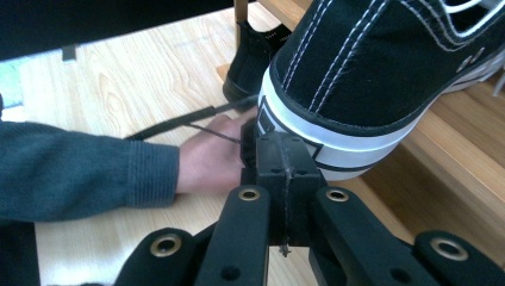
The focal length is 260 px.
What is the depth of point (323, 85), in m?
0.128
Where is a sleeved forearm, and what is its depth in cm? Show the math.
Pixel: (74, 174)
Edges: (86, 214), (89, 134)
Span in pixels = sqrt((89 - 86)**2 + (214 - 134)**2) = 80 px
True span ~ 7.7 cm
Depth = focal length * true span / span in pixels = 260 * 7.7 / 80 = 25.0 cm
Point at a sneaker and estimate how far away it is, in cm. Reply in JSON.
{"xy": [329, 98], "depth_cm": 12.9}
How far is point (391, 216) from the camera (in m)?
0.316
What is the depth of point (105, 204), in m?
0.249
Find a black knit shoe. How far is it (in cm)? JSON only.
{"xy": [260, 44], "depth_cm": 32.4}
